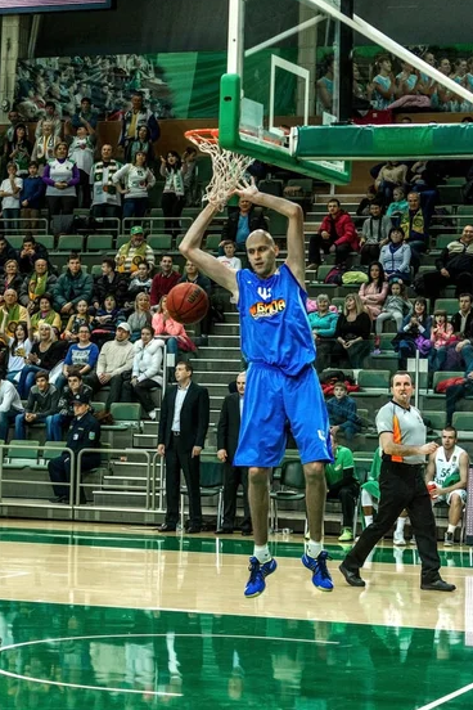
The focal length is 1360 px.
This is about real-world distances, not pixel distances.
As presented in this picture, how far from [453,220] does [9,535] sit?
9.04 meters

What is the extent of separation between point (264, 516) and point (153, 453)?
927 cm

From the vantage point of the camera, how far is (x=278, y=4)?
31.4 ft

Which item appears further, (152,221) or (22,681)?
(152,221)

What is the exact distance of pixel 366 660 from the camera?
8129 mm

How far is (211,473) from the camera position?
16.5 m

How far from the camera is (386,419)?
1140 cm

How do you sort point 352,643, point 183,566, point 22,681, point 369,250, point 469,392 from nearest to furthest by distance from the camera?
point 22,681, point 352,643, point 183,566, point 469,392, point 369,250

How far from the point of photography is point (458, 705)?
22.5 ft

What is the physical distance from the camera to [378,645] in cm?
871

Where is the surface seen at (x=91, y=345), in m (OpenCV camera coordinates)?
(-2.02, -0.13, 19.01)

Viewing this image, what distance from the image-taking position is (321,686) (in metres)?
7.30

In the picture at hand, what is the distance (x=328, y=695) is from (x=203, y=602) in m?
3.46

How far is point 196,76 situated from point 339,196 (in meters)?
4.15

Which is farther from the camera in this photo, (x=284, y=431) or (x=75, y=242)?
(x=75, y=242)

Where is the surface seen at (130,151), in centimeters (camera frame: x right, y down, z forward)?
(-180, -346, 2312)

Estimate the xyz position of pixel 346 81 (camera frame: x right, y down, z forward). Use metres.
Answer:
(0.83, -2.07, 10.31)

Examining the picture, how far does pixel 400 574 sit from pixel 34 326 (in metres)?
9.31

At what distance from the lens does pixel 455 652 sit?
8422 mm

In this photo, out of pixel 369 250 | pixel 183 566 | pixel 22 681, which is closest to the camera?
pixel 22 681

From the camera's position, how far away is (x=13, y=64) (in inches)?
1046

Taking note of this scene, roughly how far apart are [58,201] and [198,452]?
8821 mm

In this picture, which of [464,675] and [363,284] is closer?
[464,675]
